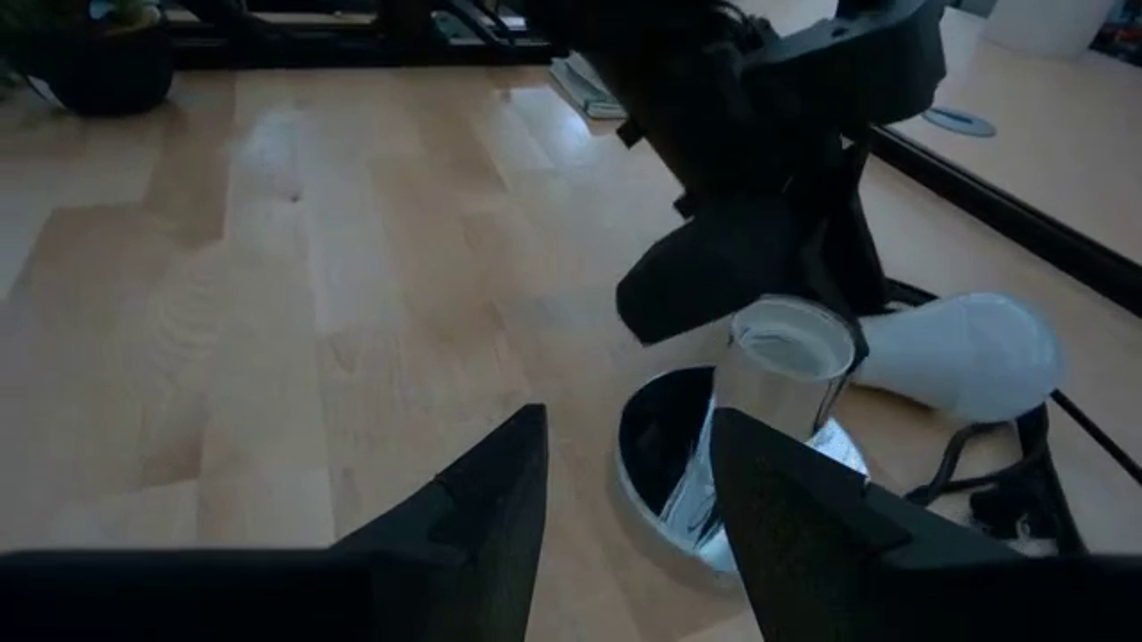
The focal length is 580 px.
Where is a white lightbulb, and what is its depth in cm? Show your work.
Pixel: (966, 355)
Endpoints: (953, 412), (968, 295)
Apparent size = √((968 − 953)² + (412 − 295)²) = 118 px
Actual size ≈ 5.3 cm
Depth = focal length × actual size / apparent size = 580 × 5.3 / 118 = 26.1 cm
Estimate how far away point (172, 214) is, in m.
0.33
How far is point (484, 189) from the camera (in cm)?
39.0
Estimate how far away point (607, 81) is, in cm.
24.8
